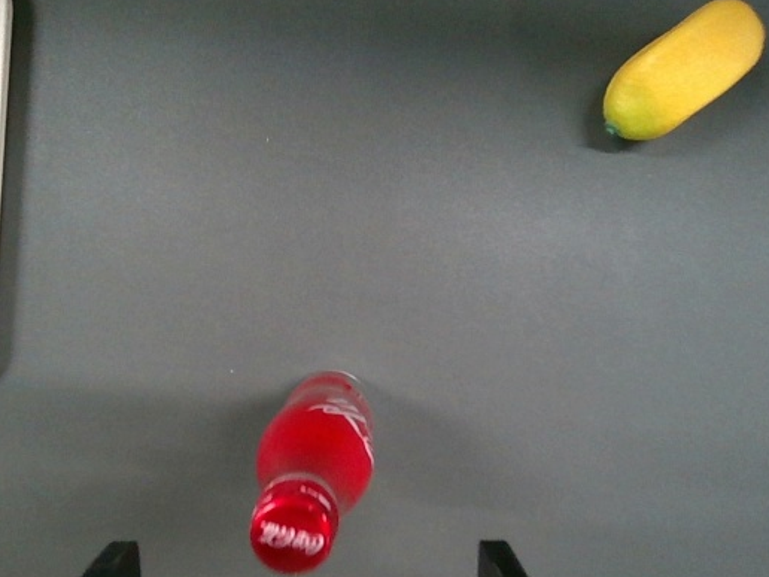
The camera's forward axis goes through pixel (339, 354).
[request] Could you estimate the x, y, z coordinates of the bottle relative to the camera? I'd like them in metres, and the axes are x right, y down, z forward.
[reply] [-0.010, 0.038, 0.214]
